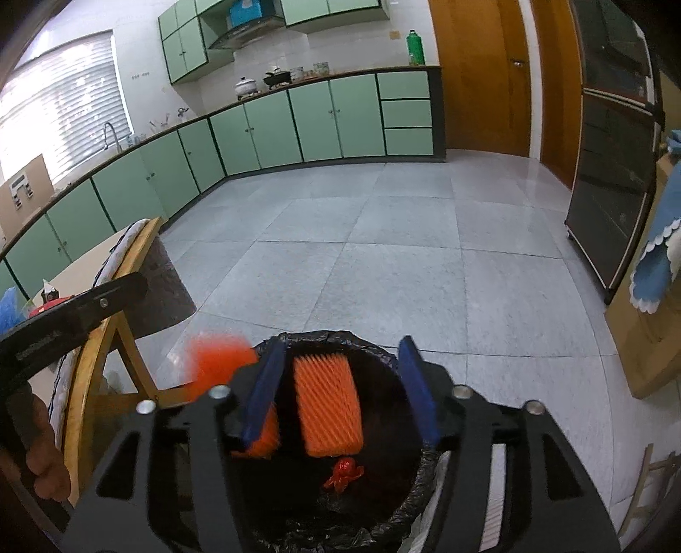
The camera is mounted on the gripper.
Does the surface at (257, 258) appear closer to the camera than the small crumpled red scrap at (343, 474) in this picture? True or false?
false
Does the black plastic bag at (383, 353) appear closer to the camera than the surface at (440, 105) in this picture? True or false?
true
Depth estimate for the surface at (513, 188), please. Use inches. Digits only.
52.1
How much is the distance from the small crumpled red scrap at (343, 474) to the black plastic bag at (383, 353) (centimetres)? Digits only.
24.5
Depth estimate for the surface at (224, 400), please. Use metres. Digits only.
0.071
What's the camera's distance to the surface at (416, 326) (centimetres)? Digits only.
72.7
